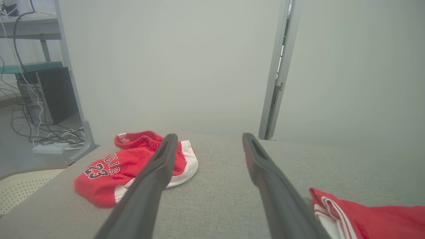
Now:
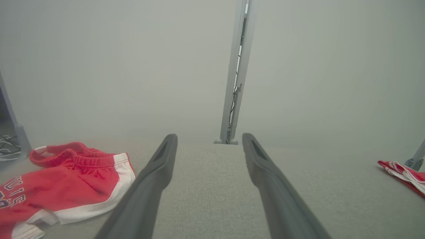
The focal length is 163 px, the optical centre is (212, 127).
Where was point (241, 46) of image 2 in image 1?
[283, 46]
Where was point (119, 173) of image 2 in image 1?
[185, 156]
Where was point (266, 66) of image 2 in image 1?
[309, 65]
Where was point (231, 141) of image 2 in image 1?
[270, 137]
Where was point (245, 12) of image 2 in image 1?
[288, 13]
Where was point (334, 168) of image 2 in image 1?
[384, 166]
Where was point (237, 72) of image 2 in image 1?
[278, 72]
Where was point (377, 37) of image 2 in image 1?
out of view
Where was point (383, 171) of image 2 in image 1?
out of view
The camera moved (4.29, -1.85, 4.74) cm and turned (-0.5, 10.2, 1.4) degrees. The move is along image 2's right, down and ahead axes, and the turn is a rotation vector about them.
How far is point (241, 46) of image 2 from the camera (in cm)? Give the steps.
Same point in image 1: (283, 46)
Lens distortion: small
Corrected for the turn = (283, 46) rotated by (0.5, -10.2, -1.4) degrees = (249, 48)
Disparity in x = 249 - 241 = 8 px, too small to triangulate
Depth by eye ≈ 61.2 cm
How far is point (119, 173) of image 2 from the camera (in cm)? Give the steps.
Same point in image 1: (185, 156)
Lens distortion: small
Corrected for the turn = (185, 156) rotated by (0.5, -10.2, -1.4) degrees = (155, 157)
Disparity in x = 155 - 119 = 36 px
Pixels from centre = 155 - 212 = -57 px
Depth = (focal length * move right - pixels from centre * move ahead) / disparity = (163 * 4.29 - (-57) * 4.74) / 36 = (699.27 - (-270.18)) / 36 = 969.45 / 36 = 26.9 cm
